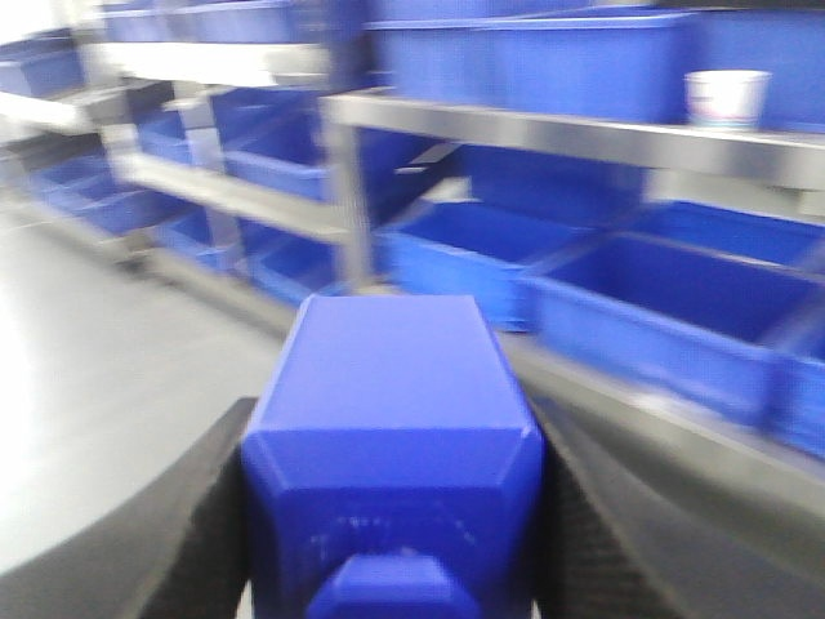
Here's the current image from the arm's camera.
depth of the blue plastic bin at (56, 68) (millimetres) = 2827
